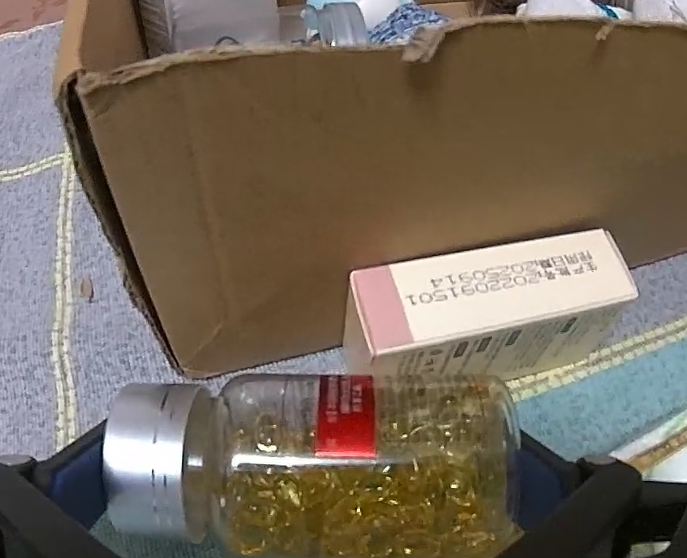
[INFO] farther from lens, the cardboard box at x=477, y=197 or the capsule bottle at x=318, y=467: cardboard box
[INFO] the spot at pixel x=353, y=290 or the spot at pixel x=345, y=532 farther away: spot at pixel x=353, y=290
[INFO] sensor-to-spot at pixel x=612, y=147 distance (centimetres): 14
[INFO] distance from camera to the spot at pixel x=334, y=461 (centimetres): 12
[INFO] the spot at pixel x=307, y=467 vs the spot at pixel x=19, y=508 nearer camera: spot at pixel x=19, y=508
[INFO] the spot at pixel x=362, y=445 distance from viewpoint (centimetres): 12
